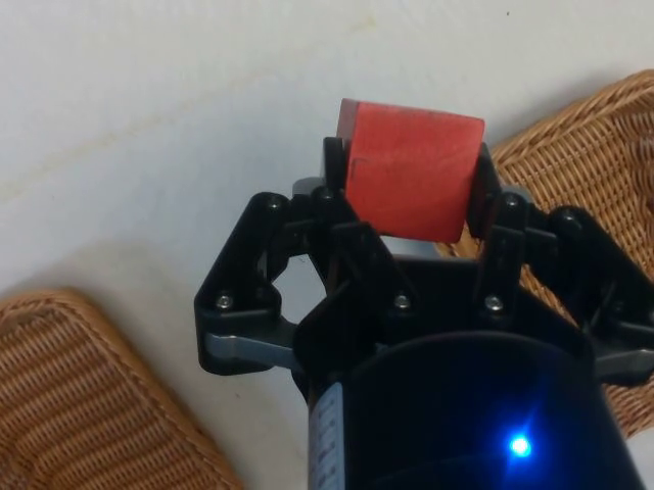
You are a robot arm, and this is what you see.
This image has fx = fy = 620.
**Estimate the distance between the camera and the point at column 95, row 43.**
The camera is 41.6 centimetres from the point at column 95, row 43.

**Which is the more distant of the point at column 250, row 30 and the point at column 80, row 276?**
The point at column 80, row 276 is the farther one.

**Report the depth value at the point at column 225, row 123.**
Close to 44.7 centimetres.

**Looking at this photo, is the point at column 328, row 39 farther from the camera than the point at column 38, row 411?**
no

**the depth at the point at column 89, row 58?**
Somewhere near 42.0 centimetres.

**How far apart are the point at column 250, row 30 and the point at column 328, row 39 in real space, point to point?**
Roughly 5.3 centimetres in a straight line.

